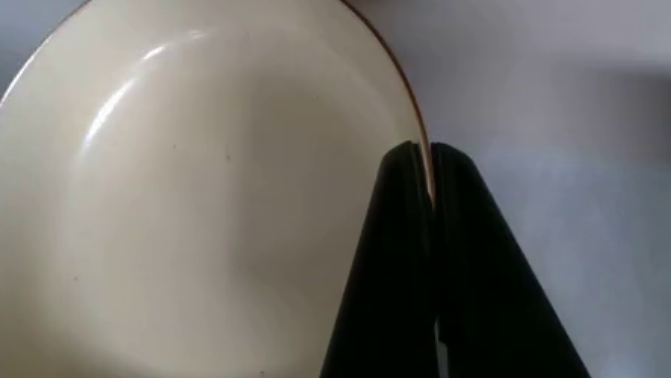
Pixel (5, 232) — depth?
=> around 16.6 cm
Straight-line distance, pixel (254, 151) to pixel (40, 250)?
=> around 7.6 cm
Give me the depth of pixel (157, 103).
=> around 17.2 cm
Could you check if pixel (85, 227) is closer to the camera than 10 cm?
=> no
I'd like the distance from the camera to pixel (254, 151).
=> around 16.3 cm
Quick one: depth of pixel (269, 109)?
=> around 16.1 cm
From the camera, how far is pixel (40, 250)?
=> around 17.0 cm
